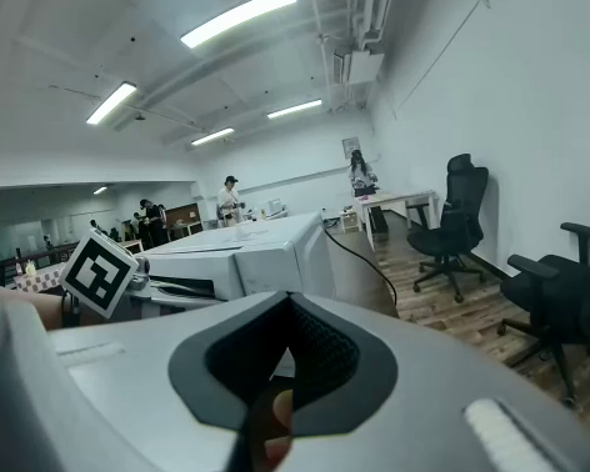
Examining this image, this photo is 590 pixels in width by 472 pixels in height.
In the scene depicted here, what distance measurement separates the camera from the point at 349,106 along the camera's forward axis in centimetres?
422.8

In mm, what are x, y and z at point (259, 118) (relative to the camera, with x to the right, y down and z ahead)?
(-957, -3110, 4352)

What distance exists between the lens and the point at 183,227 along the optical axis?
5.86m

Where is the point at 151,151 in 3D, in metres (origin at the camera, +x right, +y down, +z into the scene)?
(-3.824, -2.095, 3.951)

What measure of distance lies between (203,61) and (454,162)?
370.1 cm

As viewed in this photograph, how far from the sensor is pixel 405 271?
78.39 inches

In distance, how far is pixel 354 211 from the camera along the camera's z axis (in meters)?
3.73

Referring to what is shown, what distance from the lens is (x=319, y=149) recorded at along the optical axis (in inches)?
186.86

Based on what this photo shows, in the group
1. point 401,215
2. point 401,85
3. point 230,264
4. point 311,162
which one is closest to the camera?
point 230,264

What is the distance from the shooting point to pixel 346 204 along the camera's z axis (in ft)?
16.74

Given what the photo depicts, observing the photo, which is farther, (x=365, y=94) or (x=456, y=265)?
(x=365, y=94)

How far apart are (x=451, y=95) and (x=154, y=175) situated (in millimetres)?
6041

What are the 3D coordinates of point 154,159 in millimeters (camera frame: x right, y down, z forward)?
(-3775, -1914, 4056)

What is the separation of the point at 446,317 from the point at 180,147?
6.82 m

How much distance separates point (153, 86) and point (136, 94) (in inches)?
16.60

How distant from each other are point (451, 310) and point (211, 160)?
6.37 metres

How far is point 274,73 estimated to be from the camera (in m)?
2.76

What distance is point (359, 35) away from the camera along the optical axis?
4.997 ft

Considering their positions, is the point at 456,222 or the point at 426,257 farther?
the point at 426,257

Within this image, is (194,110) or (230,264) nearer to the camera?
(230,264)

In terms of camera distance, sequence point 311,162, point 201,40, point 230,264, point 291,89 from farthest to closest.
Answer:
1. point 311,162
2. point 291,89
3. point 201,40
4. point 230,264

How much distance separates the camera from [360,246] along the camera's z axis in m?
0.92

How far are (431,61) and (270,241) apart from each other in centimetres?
254.7
